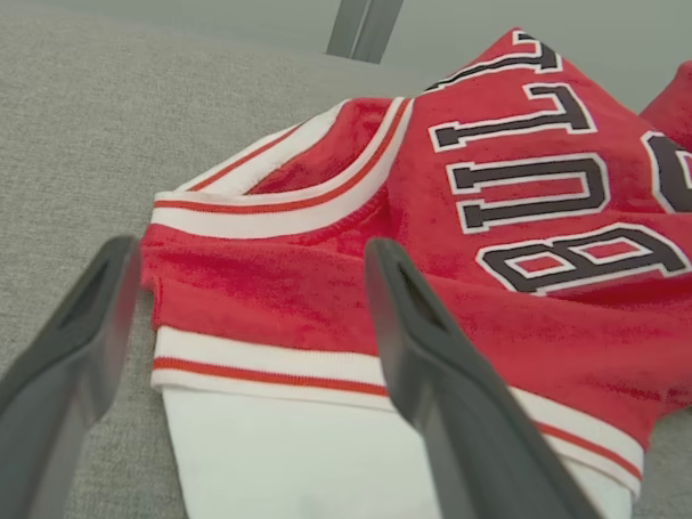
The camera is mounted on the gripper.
Of the point at (283, 272) and the point at (605, 69), is the latter farther from the camera?
yes
Camera distance of the point at (534, 212)? Measure in centimeters. Round it.
roughly 23 centimetres
between the point at (314, 175) and the point at (511, 426) which is further from camera
the point at (314, 175)
